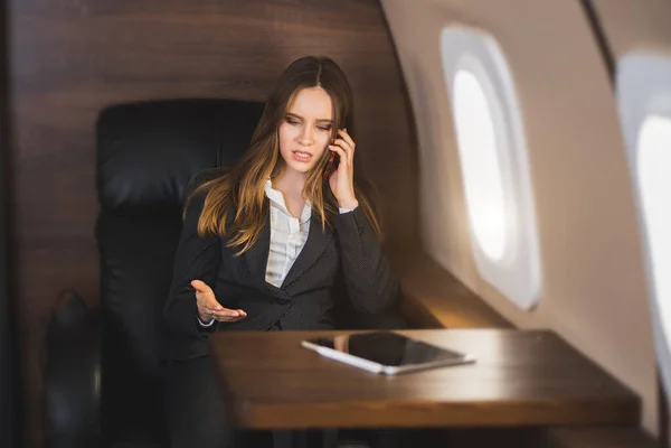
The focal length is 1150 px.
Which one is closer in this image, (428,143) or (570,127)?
(570,127)

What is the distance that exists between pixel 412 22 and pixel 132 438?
4.23 feet

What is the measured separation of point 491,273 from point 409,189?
79 centimetres

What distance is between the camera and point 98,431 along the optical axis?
2463 millimetres

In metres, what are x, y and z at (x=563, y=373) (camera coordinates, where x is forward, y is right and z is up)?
(2.02, 0.40, -0.26)

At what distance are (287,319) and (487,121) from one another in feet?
2.20

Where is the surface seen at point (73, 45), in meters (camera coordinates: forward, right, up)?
(3.26, -0.74, 0.51)

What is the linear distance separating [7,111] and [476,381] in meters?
1.86

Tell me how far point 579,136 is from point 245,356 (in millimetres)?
722

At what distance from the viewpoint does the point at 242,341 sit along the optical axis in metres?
2.19

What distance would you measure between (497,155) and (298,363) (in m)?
0.80

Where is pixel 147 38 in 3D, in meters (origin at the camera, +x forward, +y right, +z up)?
(3.29, -0.54, 0.53)

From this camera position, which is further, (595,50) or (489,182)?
(489,182)

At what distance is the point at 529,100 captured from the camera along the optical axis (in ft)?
7.58

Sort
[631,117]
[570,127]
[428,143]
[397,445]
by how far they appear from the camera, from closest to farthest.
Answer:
[631,117] < [570,127] < [397,445] < [428,143]

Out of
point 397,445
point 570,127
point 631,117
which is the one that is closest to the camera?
point 631,117

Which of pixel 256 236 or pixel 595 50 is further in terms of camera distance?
pixel 256 236

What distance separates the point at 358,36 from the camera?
3.38 m

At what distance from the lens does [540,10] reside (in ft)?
6.63

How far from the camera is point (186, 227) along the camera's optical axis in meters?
2.80

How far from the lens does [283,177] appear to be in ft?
9.36

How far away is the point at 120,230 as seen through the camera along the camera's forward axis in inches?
116

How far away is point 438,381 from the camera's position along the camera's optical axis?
76.7 inches
